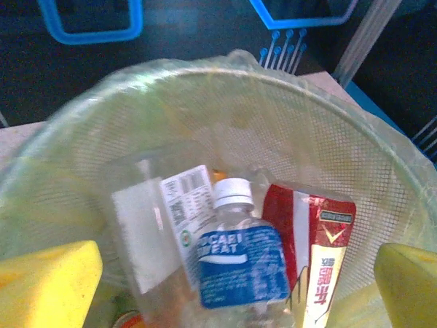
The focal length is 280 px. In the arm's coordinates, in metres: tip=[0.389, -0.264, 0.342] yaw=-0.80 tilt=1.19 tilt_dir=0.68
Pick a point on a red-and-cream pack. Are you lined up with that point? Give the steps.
Red-and-cream pack: pixel (313, 248)
Spot straight below the gripper: (196, 323)
Error right in the picture ≈ 0.079 m
Error up in the picture ≈ 0.049 m
Picture right, in the arm's axes = (cos(yaw), sin(yaw)) = (cos(-0.80), sin(-0.80)) = (0.697, -0.717)
Picture up, in the arm's axes = (-sin(yaw), cos(yaw)) = (0.717, 0.697)
Move = error right × picture right + error up × picture up = 0.079 × (0.697, -0.717) + 0.049 × (0.717, 0.697) = (0.090, -0.022) m
Goal = tip + move = (0.389, -0.264) + (0.090, -0.022) = (0.479, -0.286) m
Length of the move = √(0.090² + (-0.022)²) = 0.093 m
Lined up (within 0.02 m)? 0.093 ≥ 0.02, so no
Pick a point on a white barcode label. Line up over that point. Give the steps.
White barcode label: pixel (188, 204)
Spot straight below the gripper: (196, 323)
Error right in the picture ≈ -0.015 m
Error up in the picture ≈ 0.079 m
Picture right, in the arm's axes = (cos(yaw), sin(yaw)) = (cos(-0.80), sin(-0.80)) = (0.697, -0.717)
Picture up, in the arm's axes = (-sin(yaw), cos(yaw)) = (0.717, 0.697)
Move = error right × picture right + error up × picture up = -0.015 × (0.697, -0.717) + 0.079 × (0.717, 0.697) = (0.046, 0.066) m
Goal = tip + move = (0.389, -0.264) + (0.046, 0.066) = (0.435, -0.198) m
Length of the move = √(0.046² + 0.066²) = 0.080 m
Lined up already (within 0.02 m)? 0.080 ≥ 0.02, so no
